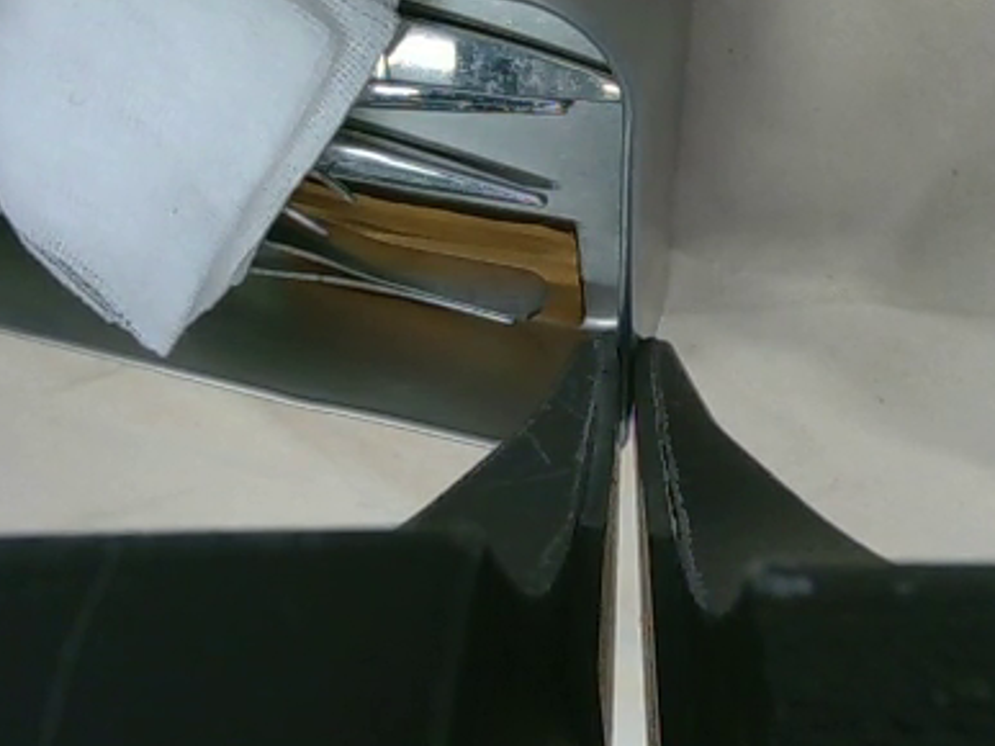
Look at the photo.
<question>side-to-side offset of the fabric at (163, 81) from fingertips</question>
<answer>Best guess: 6.1 cm left.</answer>
<question>Is the fabric at (163, 81) still farther away than 3.5 cm along the line the tool tip is pointing?</question>
<answer>No.</answer>
